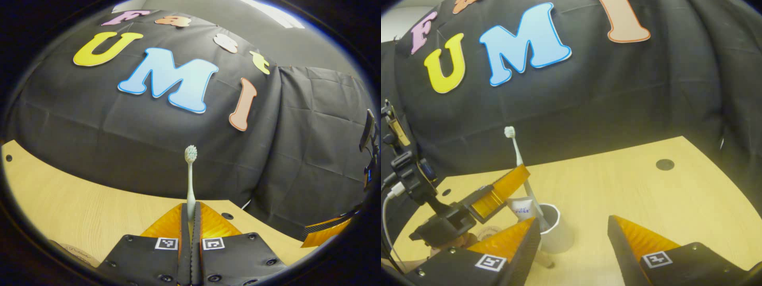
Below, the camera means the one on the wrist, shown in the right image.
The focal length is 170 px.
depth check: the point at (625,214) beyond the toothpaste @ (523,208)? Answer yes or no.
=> Yes
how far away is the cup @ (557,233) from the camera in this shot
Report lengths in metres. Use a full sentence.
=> The cup @ (557,233) appears at a camera distance of 0.218 metres.
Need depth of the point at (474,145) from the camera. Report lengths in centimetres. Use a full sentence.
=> The point at (474,145) appears at a camera distance of 69.6 centimetres.
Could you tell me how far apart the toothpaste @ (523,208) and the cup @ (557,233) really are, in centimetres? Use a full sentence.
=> The estimated distance from the cup @ (557,233) to the toothpaste @ (523,208) is 6.9 centimetres.
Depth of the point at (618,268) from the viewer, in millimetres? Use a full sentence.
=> The camera is separated from the point at (618,268) by 192 millimetres.
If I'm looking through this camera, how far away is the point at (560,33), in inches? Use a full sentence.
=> The camera sees the point at (560,33) at a depth of 18.3 inches.
